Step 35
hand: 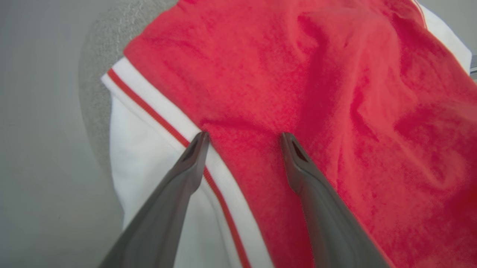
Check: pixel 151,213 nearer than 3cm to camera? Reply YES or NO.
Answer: NO
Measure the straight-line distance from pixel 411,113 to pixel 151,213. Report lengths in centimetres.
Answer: About 19.2cm
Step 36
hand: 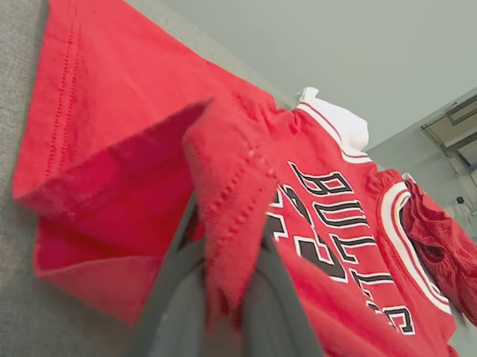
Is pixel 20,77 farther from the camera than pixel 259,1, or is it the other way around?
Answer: Pixel 259,1
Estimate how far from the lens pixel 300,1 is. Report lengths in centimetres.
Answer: About 66.5cm
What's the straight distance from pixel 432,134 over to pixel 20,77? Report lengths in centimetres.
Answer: About 420.6cm
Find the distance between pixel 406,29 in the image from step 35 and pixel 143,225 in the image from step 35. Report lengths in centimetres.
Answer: About 24.5cm
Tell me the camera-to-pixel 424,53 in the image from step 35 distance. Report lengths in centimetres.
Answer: About 15.4cm
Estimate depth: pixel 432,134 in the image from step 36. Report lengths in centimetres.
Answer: About 386.5cm
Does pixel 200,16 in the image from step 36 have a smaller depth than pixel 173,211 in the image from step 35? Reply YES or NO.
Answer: NO
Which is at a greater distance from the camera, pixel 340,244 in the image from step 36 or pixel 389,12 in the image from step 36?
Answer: Pixel 389,12 in the image from step 36
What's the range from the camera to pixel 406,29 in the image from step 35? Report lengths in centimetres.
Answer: About 15.9cm
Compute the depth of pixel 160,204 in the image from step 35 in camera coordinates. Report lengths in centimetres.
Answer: About 6.4cm
